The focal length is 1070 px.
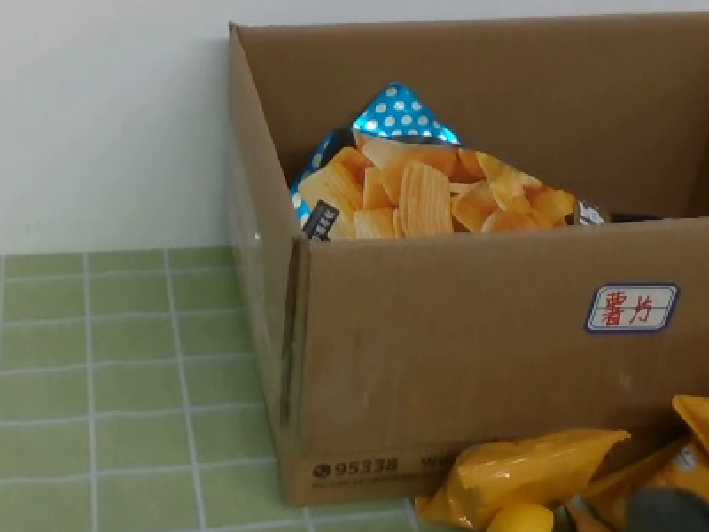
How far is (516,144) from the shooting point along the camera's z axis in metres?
0.650

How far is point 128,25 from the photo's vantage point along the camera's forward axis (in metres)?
0.579

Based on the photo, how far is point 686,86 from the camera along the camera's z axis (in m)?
0.653

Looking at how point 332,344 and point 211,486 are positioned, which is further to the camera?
point 211,486

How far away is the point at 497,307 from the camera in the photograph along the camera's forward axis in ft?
1.443

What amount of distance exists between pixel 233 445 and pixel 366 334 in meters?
0.132

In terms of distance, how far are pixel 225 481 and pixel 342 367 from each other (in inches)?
4.20

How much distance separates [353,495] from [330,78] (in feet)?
0.768

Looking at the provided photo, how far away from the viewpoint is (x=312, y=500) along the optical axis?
0.498m

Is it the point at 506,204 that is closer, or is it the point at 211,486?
the point at 211,486

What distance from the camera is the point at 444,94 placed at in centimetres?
62.1

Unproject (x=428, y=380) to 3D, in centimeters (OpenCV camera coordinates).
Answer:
(3.1, 4.9, 45.7)

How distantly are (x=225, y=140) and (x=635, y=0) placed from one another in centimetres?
24.9

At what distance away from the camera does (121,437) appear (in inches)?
20.76

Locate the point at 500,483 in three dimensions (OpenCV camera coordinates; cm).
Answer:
(6.1, 9.0, 44.9)

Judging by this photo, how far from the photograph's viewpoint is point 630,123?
65.8 centimetres

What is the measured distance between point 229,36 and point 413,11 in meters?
0.105

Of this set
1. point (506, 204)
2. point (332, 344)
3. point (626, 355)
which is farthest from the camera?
point (506, 204)

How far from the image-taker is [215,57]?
0.600m

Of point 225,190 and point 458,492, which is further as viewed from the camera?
point 225,190

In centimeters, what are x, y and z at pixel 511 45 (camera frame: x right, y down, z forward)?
(8.7, -12.4, 61.3)

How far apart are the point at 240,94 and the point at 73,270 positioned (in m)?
0.175

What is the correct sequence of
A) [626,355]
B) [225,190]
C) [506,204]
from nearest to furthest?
[626,355] < [506,204] < [225,190]
